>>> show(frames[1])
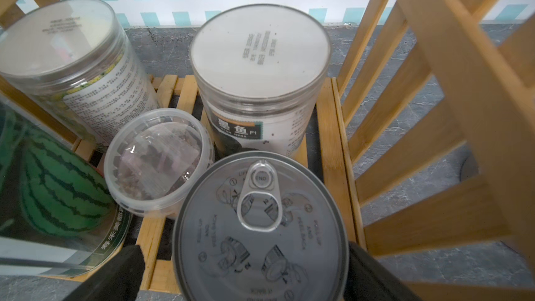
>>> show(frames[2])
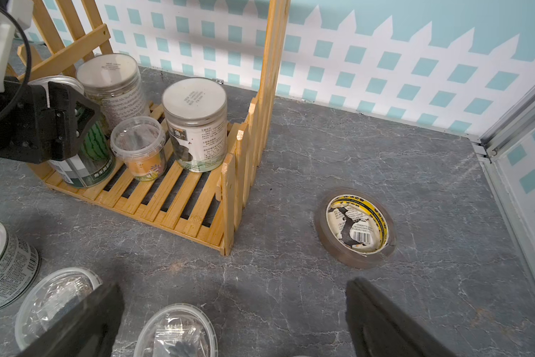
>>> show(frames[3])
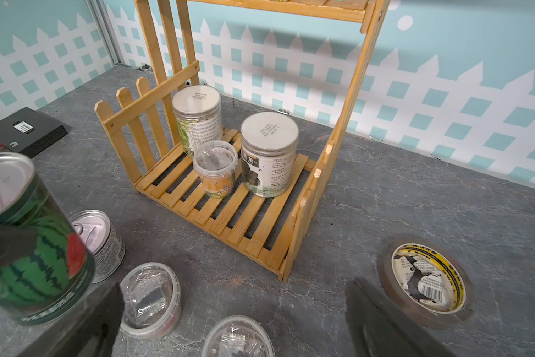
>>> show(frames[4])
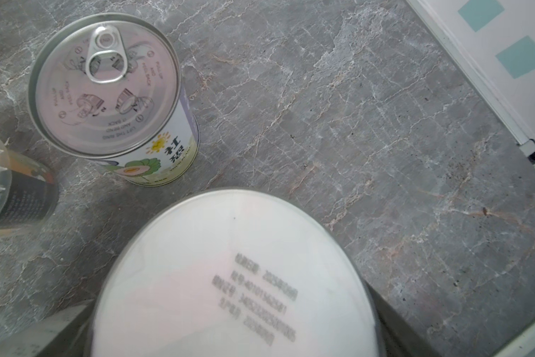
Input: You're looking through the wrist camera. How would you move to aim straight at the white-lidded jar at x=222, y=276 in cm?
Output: 0.3 cm to the left and 3.1 cm up, then it's aligned.
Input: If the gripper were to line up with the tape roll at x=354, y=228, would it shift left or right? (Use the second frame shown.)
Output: For the tape roll at x=354, y=228, it's right.
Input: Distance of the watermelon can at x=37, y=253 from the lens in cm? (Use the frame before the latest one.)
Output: About 17.7 cm.
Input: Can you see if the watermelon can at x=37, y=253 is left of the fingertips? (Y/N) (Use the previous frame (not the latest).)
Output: Y
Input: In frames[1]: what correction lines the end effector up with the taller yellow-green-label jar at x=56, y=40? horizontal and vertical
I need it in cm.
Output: Move 13.1 cm to the left and 8.3 cm up.
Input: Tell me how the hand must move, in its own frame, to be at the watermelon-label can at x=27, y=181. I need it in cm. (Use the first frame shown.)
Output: The move is 10.0 cm to the left, 2.9 cm up and 1.6 cm forward.
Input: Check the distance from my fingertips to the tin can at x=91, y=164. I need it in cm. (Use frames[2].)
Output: It measures 29.5 cm.
